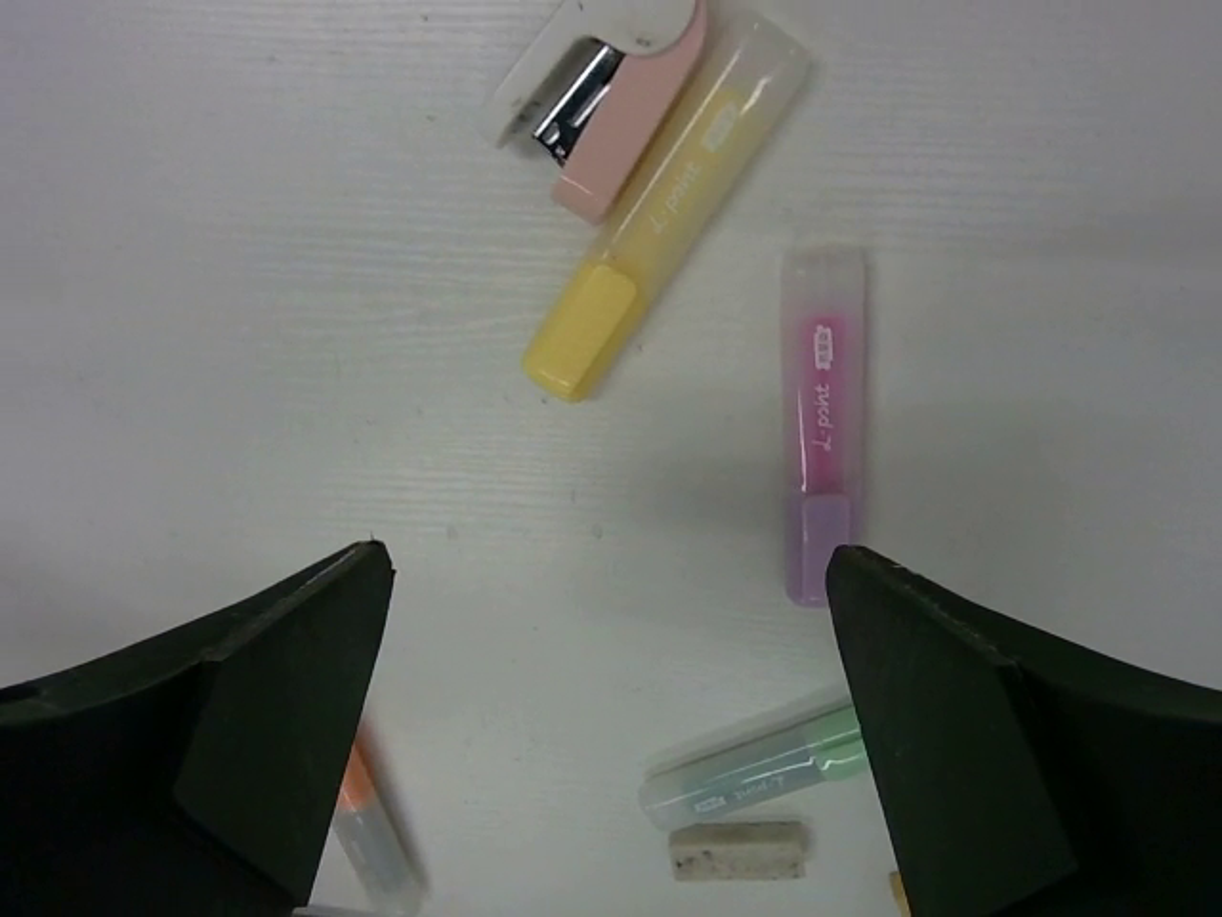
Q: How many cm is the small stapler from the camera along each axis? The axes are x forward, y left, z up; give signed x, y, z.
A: (18.7, 0.0, 9.2)
